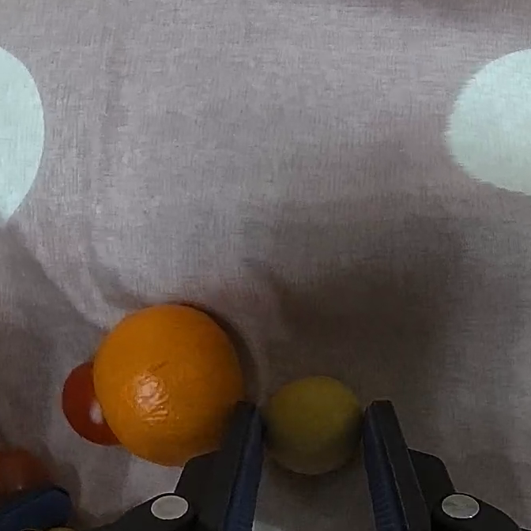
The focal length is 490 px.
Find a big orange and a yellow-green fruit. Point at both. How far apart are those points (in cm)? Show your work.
Big orange: at (167, 367), depth ~ 11.6 cm
Yellow-green fruit: at (312, 417), depth ~ 11.6 cm
Offset across the image ~ 3.8 cm
Depth offset = 11.6 - 11.6 = 0.0 cm
Total distance = sqrt(offset across the image**2 + depth offset**2) = sqrt(3.8**2 + 0.0**2) = 3.8 cm
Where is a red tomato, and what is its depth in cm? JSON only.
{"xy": [80, 406], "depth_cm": 14.0}
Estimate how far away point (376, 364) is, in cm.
12.3
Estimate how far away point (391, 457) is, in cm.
9.4
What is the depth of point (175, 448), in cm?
11.7
